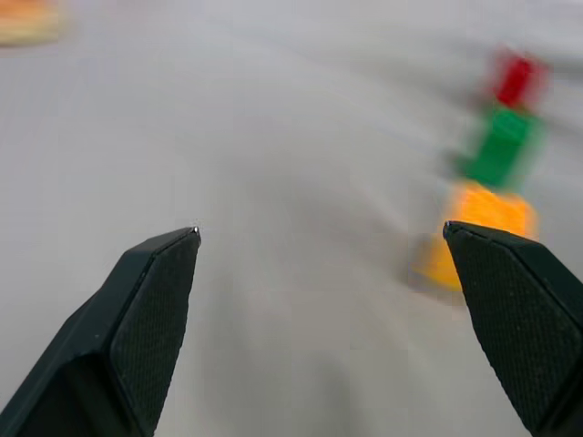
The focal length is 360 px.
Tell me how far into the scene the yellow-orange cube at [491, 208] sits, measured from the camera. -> 6.2 in
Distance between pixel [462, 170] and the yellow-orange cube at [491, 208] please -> 3.1 in
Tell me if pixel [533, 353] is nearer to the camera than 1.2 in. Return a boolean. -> false
